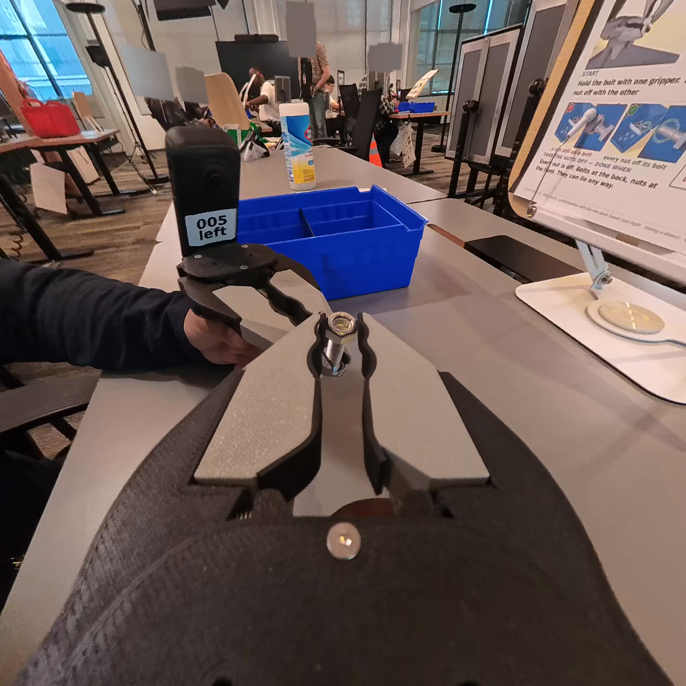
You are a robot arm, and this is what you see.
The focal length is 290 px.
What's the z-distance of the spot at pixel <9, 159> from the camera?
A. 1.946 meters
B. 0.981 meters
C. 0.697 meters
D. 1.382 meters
A
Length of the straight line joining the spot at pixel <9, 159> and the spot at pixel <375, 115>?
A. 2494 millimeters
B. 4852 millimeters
A
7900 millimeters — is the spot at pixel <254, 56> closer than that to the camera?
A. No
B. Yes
B
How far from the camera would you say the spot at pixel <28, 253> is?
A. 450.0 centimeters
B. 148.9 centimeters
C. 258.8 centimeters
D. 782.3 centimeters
C
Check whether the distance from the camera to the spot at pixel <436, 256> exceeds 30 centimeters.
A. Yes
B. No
A
